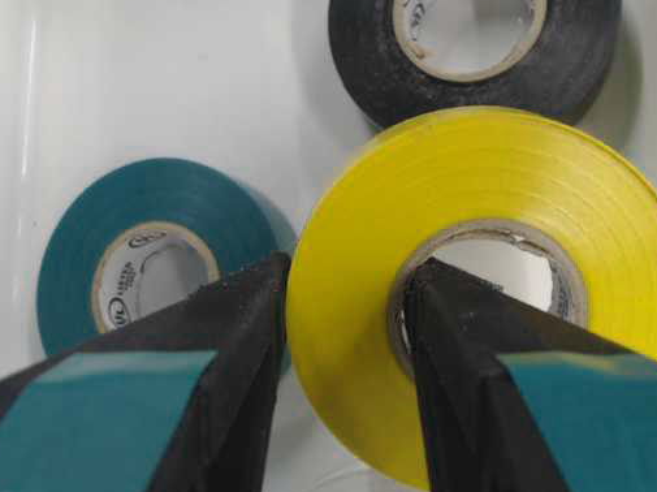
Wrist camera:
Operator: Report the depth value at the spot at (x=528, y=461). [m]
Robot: 0.074 m.
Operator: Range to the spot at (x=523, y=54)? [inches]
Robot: 7.5 in.
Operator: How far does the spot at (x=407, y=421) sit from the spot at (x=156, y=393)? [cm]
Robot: 5.9 cm.
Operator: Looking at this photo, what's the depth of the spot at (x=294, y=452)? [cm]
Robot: 21.4 cm.
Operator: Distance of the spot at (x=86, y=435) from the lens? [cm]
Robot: 7.7 cm.
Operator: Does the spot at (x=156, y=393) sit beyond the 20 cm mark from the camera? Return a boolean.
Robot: False
